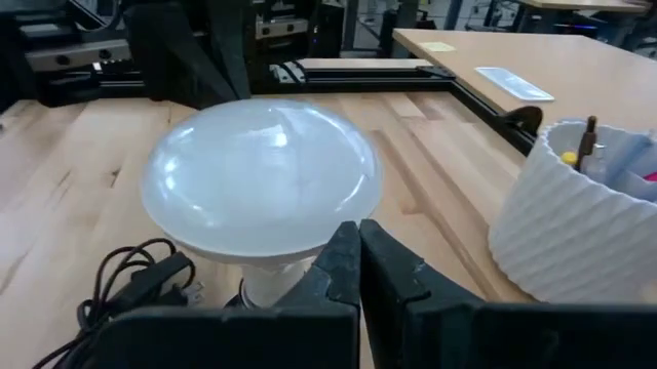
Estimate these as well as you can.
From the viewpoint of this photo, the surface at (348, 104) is 22.4 inches away.
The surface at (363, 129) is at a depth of 19.8 inches.
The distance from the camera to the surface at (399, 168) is 16.8 inches.
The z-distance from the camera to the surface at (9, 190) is 13.5 inches.
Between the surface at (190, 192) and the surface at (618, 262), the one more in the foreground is the surface at (190, 192).
